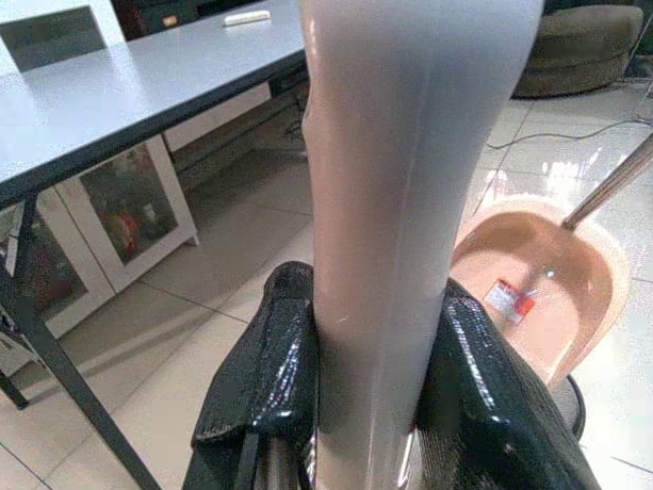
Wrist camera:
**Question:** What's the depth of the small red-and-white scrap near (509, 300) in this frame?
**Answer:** 0.613 m

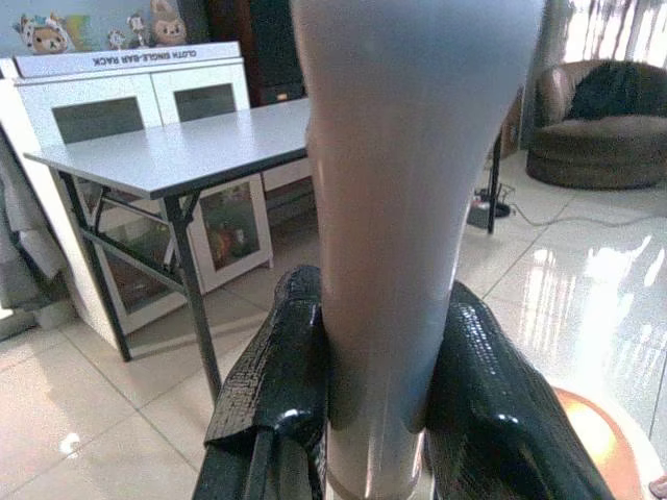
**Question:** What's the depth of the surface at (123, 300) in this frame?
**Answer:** 1.244 m

